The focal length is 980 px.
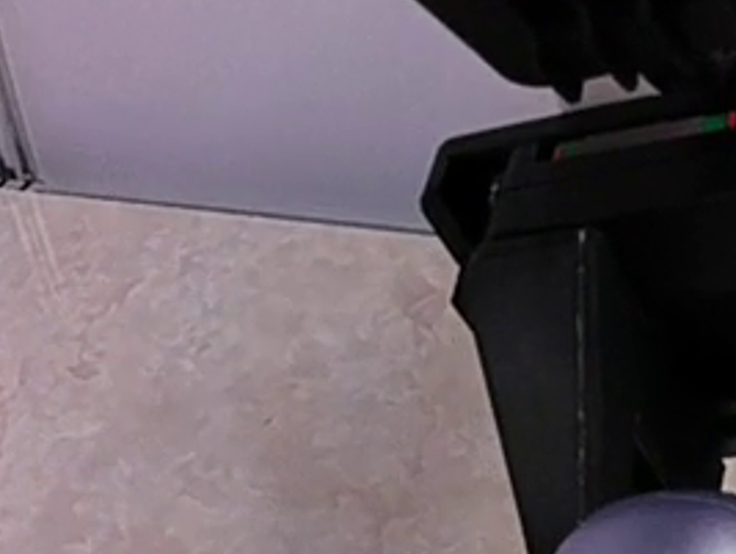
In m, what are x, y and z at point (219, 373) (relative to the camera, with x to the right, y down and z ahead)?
(-0.085, 0.054, 0.549)

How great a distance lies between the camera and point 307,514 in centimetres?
45.5

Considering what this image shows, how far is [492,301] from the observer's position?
0.448ft

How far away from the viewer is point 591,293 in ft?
0.419

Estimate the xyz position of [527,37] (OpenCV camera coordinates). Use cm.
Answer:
(1.7, -2.7, 10.6)

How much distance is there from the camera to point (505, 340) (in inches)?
5.20

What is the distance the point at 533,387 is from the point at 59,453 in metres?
0.438

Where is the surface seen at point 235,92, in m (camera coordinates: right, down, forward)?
(-0.102, -0.139, 0.729)

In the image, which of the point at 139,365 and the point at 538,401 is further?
the point at 139,365

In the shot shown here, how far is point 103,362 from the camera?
0.570 metres

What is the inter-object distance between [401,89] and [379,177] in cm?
7.7

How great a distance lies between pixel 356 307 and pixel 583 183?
44.8 cm

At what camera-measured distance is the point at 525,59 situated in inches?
4.31

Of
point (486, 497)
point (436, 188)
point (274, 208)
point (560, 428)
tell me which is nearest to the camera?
point (560, 428)

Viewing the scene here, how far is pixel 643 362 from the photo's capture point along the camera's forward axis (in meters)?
0.136

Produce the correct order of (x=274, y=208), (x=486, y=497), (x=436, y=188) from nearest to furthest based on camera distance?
(x=436, y=188)
(x=486, y=497)
(x=274, y=208)

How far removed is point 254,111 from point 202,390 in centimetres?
26.8

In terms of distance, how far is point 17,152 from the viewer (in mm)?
843

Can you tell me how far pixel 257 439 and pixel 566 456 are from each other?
397 millimetres

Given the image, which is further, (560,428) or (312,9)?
(312,9)

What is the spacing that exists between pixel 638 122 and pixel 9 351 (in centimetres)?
53.1

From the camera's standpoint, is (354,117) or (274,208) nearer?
(354,117)

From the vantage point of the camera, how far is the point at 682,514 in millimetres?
90
